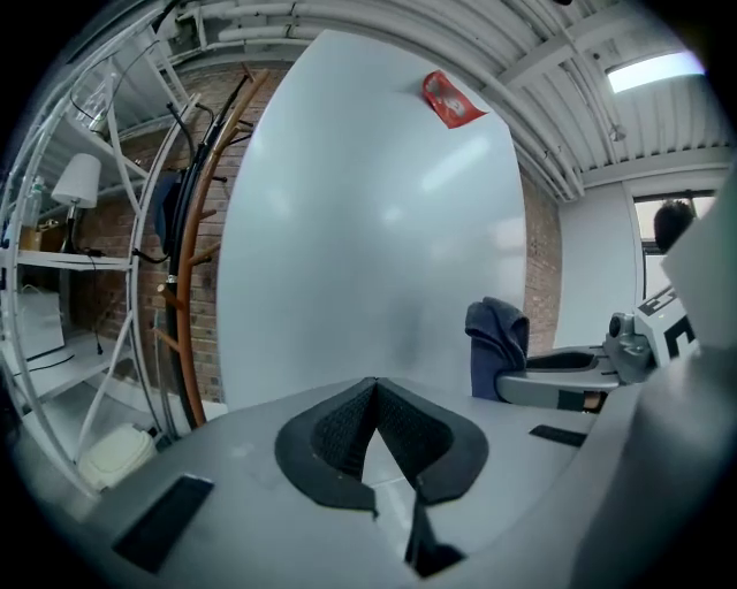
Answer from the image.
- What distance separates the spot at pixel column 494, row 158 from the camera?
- 258 millimetres
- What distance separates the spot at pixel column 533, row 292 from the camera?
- 1384 millimetres
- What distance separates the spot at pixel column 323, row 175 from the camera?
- 161 millimetres
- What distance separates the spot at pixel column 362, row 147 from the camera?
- 172 millimetres
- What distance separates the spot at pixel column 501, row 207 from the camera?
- 264 millimetres
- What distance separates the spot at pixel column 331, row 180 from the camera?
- 165 millimetres
